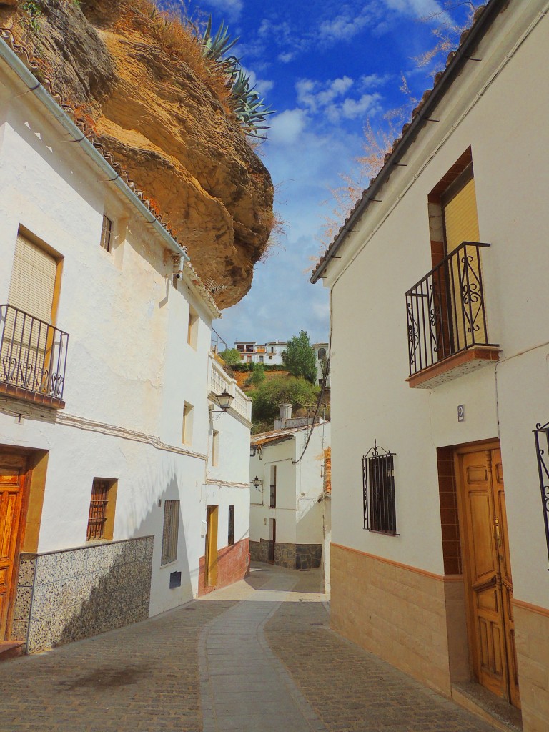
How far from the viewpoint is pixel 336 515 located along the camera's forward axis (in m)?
8.79

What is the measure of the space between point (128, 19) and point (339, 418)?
1153 cm

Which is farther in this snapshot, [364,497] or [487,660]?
[364,497]

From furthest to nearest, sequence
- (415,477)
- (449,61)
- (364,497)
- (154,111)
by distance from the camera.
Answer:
(154,111)
(364,497)
(415,477)
(449,61)

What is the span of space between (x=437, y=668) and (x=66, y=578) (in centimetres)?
465

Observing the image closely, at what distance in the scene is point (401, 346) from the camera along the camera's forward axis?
6.45 metres

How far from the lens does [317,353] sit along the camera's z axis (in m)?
65.6

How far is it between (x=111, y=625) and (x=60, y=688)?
134 inches

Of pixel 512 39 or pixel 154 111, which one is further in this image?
pixel 154 111

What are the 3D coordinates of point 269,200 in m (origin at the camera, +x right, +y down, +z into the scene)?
(-0.16, -4.98, 15.53)

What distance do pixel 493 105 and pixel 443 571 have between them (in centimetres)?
451

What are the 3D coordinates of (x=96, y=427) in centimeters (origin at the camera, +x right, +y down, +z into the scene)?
(-267, 92, 771)

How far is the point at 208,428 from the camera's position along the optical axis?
558 inches

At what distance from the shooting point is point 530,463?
13.0 ft

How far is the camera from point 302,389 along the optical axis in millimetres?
49969

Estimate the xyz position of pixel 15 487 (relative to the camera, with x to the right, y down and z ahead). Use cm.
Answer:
(-313, 147, 623)

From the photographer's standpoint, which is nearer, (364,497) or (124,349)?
(364,497)

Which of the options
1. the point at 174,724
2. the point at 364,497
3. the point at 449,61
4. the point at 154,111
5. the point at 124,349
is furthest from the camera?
the point at 154,111

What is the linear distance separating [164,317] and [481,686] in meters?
8.12

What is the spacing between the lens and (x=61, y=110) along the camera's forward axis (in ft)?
21.3

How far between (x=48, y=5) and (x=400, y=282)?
9.04m

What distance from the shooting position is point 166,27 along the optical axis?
13336mm

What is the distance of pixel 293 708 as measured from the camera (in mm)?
4535
